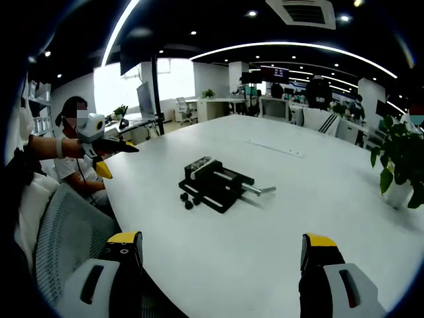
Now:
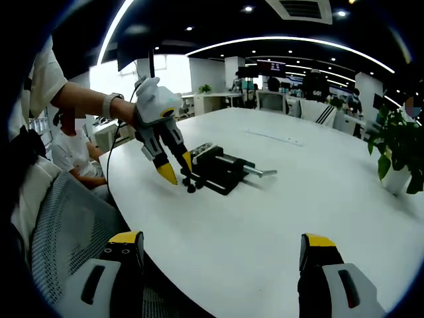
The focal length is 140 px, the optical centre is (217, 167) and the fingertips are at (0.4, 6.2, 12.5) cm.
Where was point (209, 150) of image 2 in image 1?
[208, 165]
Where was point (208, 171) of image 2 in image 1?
[206, 187]
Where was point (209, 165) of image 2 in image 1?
[207, 180]
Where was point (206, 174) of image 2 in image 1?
[204, 190]
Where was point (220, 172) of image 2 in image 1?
[218, 188]
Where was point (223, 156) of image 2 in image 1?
[222, 171]
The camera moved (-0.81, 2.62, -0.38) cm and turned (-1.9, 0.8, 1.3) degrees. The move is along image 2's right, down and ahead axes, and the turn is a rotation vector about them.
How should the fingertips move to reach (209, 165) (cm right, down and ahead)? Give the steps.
In image 1: (207, 180)
Lens distortion: small
Corrected for the turn = (207, 180) rotated by (1.9, -0.8, -1.3) degrees = (205, 176)
Parallax in y = 176 - 165 = 11 px
Pixels from centre = 176 - 167 = 9 px
Depth = (focal length * move down - pixels from centre * move ahead) / parallax = (140 * 2.62 - 9 * (-0.38)) / 11 = (366.8 - (-3.42)) / 11 = 370.22 / 11 = 33.7 cm
Right of the camera = (x - centre x) * depth / focal length = (209 - 217) * 33.7 / 140 = -1.9 cm
Down from the camera = (y - centre y) * depth / focal length = (165 - 167) * 33.7 / 140 = -0.5 cm
Offset = (right, down, depth) - fingertips = (-1.9, -0.5, 33.7) - (0.4, 6.2, 12.5) = (-2.3, -6.7, 21.2) cm
Would the fingertips close on that exact spot? no
